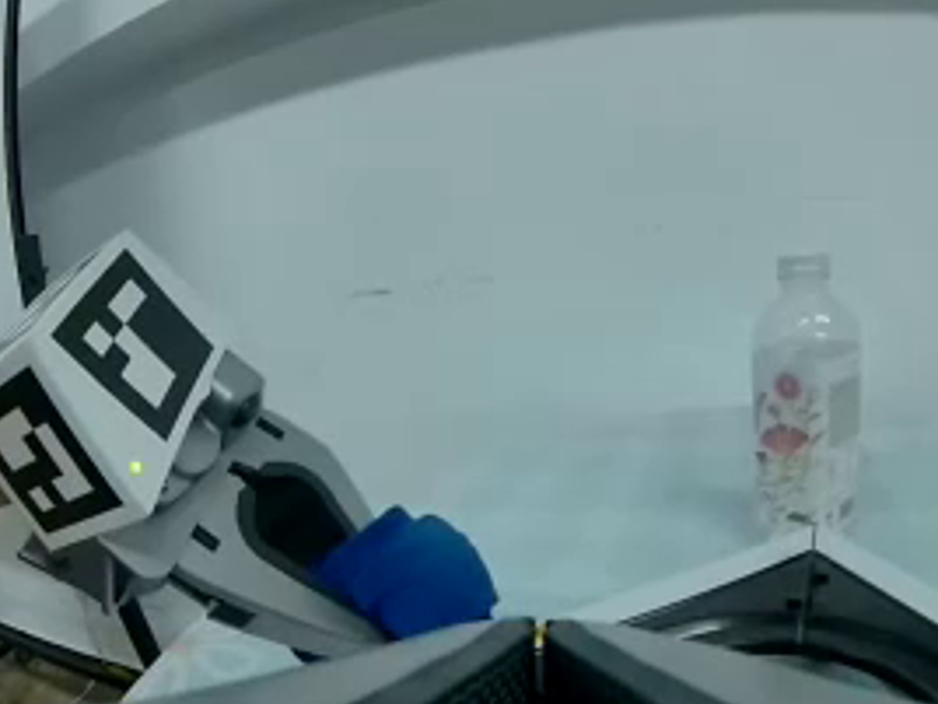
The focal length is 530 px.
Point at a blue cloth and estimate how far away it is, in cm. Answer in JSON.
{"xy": [404, 576], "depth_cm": 20.7}
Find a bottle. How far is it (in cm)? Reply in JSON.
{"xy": [810, 337], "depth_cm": 35.2}
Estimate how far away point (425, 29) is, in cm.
71.2
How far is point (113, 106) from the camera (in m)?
0.796
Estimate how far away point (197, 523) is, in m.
0.175
